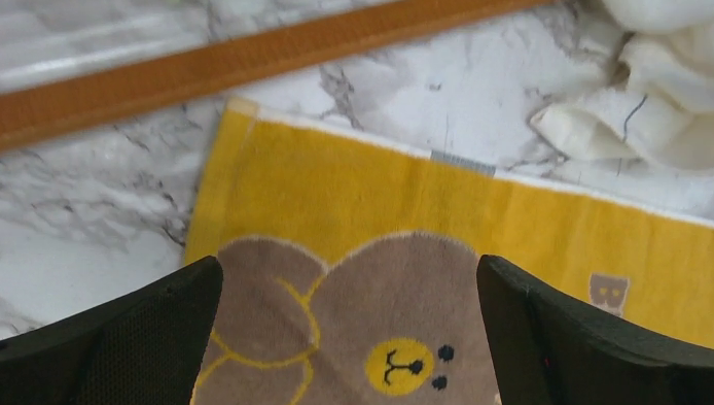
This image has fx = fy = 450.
Of the two, the point at (x=508, y=106) and the point at (x=35, y=234), the farther is the point at (x=508, y=106).
Of the two, the point at (x=534, y=140) and the point at (x=223, y=179), the farther is the point at (x=534, y=140).
The camera sees the point at (x=413, y=53) at a depth of 248 mm.
